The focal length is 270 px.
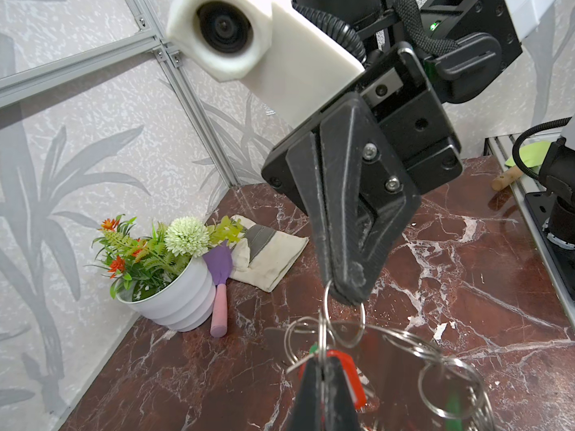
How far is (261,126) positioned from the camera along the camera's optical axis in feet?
2.578

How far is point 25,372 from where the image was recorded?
0.479 meters

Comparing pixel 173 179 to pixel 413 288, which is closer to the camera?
pixel 413 288

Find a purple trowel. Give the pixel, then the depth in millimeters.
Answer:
(219, 277), 552 millimeters

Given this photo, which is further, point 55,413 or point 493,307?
point 55,413

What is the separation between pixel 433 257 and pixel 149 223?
0.611 metres

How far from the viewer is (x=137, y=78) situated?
678mm

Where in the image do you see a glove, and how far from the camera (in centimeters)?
(269, 252), 57.8 centimeters

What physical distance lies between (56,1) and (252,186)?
19.48 inches

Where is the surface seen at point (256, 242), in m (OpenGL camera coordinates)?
(-0.063, -0.056, -0.613)

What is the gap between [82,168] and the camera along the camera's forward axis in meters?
0.571

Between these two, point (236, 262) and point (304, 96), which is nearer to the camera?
point (304, 96)

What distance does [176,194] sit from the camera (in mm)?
752

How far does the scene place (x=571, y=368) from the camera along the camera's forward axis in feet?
0.865

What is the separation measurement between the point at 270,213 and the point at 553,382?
0.570 meters

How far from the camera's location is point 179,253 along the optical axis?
0.451 metres

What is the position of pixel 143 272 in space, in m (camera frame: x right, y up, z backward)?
(-0.212, -0.081, -0.449)

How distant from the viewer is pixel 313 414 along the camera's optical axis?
67 mm
